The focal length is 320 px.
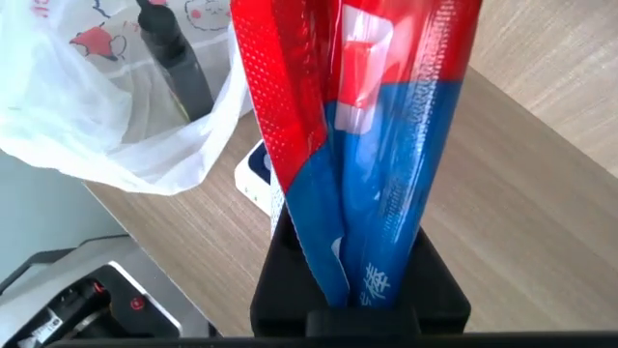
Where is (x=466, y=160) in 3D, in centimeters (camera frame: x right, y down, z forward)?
(20.5, -1.3, 40.6)

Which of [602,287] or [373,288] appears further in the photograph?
[602,287]

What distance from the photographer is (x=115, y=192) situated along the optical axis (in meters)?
0.34

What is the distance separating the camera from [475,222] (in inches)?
14.87

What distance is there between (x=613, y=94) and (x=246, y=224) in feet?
1.44

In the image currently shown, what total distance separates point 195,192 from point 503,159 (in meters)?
0.39

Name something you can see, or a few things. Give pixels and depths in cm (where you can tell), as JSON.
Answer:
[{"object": "scanner", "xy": [253, 180], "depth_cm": 31.1}, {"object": "pouch", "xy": [367, 126]}]

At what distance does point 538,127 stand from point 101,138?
0.54 meters

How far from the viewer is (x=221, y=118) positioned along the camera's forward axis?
0.33 metres

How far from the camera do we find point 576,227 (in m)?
0.39

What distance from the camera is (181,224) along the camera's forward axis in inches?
13.51

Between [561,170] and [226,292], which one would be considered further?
[561,170]

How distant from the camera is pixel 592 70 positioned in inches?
13.92

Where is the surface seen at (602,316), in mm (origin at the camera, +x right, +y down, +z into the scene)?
(334, 166, 354)

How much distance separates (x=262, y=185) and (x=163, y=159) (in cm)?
11.9

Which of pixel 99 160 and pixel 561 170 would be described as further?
pixel 561 170

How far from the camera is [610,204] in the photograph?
40.5cm

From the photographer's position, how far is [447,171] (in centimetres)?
39.7
